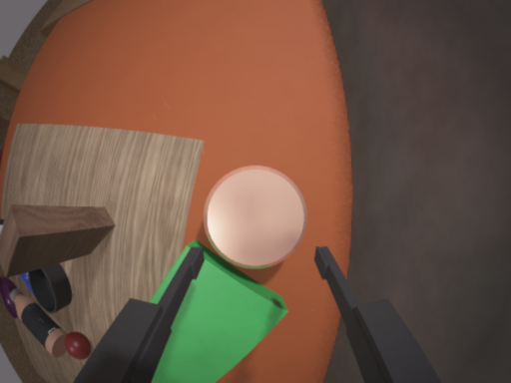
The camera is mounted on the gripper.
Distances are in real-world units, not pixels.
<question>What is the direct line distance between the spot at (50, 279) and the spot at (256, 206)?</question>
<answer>about 27.7 cm</answer>
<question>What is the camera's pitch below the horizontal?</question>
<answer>about 85°</answer>
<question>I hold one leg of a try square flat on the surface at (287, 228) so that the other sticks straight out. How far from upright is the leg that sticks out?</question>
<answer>about 0°</answer>
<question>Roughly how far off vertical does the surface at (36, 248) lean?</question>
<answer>about 0°</answer>
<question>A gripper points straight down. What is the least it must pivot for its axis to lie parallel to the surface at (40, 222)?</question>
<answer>about 0°</answer>
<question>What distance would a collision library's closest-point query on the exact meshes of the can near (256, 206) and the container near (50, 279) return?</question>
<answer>about 23.0 cm</answer>
